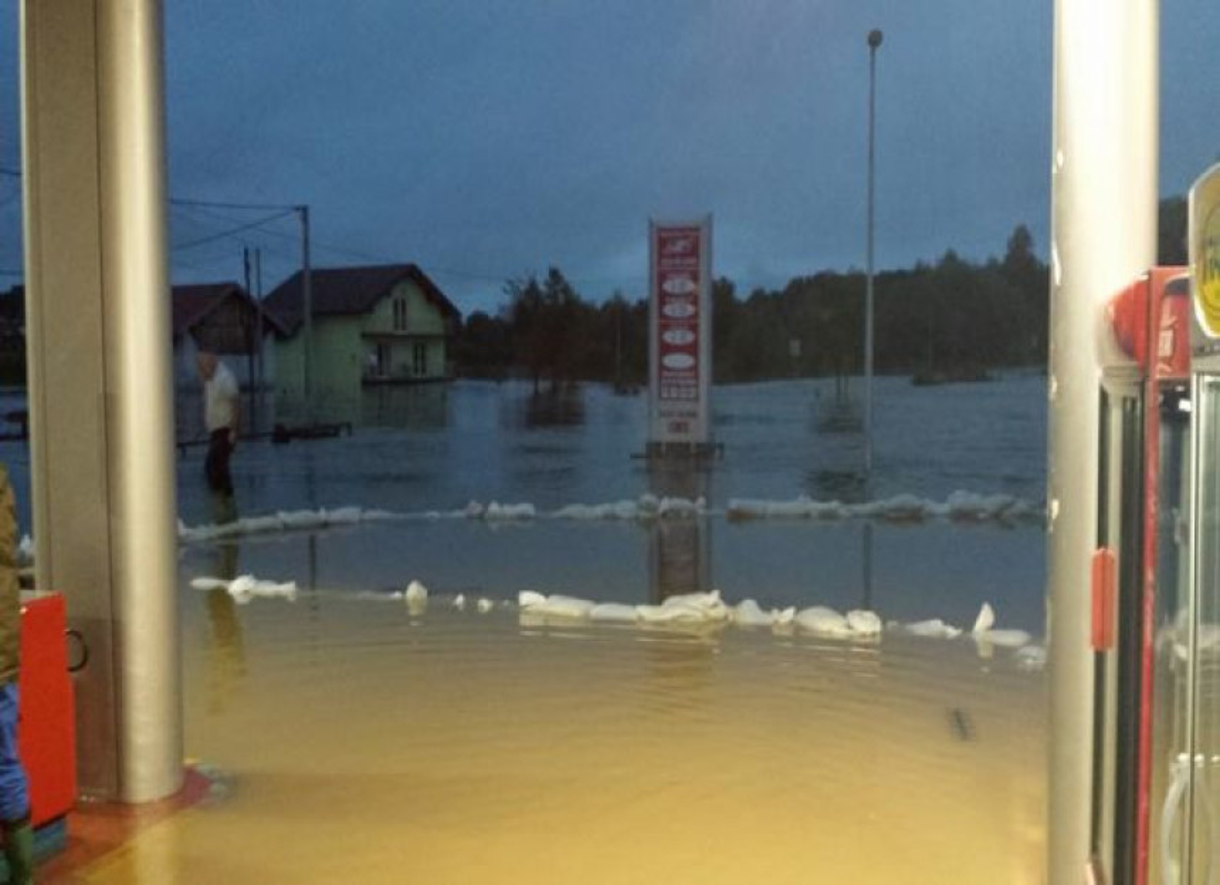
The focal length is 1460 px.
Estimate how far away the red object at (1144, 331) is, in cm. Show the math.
Edges: (1164, 266), (1164, 381)
Real span ≈ 25.7 cm
Apparent span = 381 - 266 = 115 px
Depth = focal length * real span / apparent span = 1460 * 25.7 / 115 = 326.3 cm
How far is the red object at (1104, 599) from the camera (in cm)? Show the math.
Edges: (1104, 547), (1102, 652)
Real span ≈ 26.3 cm
Apparent span = sqrt((1104 - 1102)^2 + (652 - 547)^2) = 105 px
Depth = focal length * real span / apparent span = 1460 * 26.3 / 105 = 365.7 cm
